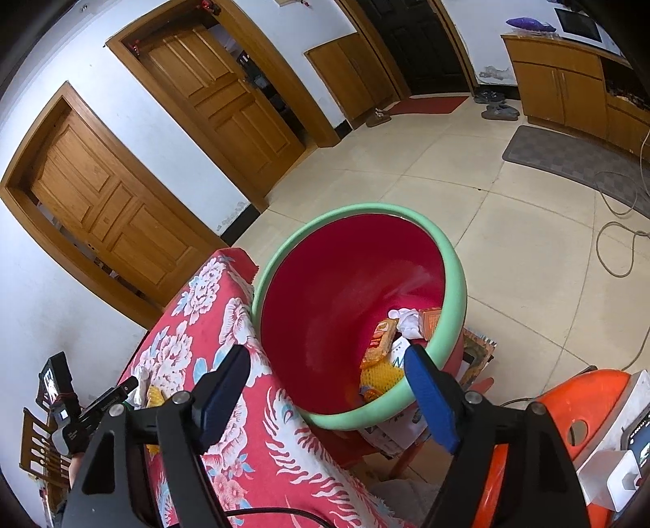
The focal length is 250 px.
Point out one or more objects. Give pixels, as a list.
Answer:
- yellow net (380, 372)
- orange stool (569, 406)

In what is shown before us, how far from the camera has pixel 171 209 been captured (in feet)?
4.878

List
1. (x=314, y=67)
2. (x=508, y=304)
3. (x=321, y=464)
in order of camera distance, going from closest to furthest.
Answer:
(x=321, y=464), (x=508, y=304), (x=314, y=67)

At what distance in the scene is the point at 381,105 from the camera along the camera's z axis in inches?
79.30

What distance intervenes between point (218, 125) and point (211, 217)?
2.621 ft

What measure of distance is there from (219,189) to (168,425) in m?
1.874

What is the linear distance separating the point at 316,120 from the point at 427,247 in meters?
2.090

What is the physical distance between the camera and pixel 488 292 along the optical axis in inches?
25.82

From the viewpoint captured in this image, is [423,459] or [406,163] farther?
[406,163]

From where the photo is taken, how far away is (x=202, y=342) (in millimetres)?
299

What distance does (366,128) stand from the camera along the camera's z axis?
190.0cm

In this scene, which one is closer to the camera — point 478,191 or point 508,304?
point 508,304

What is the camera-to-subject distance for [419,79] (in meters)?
1.744

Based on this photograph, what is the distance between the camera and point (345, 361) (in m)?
0.416

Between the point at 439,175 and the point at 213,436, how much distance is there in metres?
1.303

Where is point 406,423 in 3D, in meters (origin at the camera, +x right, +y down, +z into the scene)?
(0.132, 0.232, 0.349)

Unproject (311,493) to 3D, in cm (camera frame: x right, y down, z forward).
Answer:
(-1.0, 14.5, 12.6)

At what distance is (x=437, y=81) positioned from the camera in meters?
1.614
